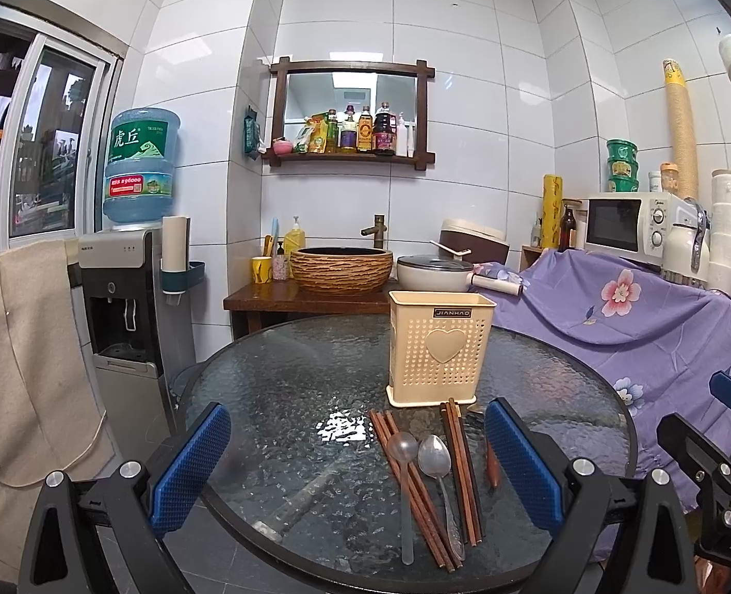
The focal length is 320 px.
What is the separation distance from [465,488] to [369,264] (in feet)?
2.796

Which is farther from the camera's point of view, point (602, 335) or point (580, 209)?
point (580, 209)

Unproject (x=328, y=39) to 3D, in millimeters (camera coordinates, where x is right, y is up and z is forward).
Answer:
(-174, 1307, 1200)

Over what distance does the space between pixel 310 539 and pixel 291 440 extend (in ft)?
0.488

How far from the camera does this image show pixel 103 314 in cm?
79.6

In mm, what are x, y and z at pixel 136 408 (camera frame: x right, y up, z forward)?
(-797, -380, 841)

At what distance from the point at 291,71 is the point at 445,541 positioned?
1.701 meters

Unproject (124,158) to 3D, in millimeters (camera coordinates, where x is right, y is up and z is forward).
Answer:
(-741, 442, 700)

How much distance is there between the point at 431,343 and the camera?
0.412 m

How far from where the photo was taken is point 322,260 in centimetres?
103.0

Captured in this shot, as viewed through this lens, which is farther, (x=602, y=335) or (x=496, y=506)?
(x=602, y=335)

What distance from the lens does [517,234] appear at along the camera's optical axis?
145.9 cm

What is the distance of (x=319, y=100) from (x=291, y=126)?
0.188m

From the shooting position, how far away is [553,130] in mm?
1327

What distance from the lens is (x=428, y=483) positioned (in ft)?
0.937

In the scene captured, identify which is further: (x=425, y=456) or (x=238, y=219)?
(x=238, y=219)

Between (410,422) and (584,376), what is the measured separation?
403mm

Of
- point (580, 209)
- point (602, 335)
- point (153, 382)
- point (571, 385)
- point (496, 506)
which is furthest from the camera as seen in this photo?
point (580, 209)

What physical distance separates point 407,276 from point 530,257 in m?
0.772

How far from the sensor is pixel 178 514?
0.062 meters

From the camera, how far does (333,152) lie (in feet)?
4.172

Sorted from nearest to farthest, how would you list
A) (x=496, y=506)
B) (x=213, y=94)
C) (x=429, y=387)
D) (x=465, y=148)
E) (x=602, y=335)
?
1. (x=496, y=506)
2. (x=429, y=387)
3. (x=602, y=335)
4. (x=213, y=94)
5. (x=465, y=148)

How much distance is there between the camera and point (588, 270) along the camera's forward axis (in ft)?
3.109
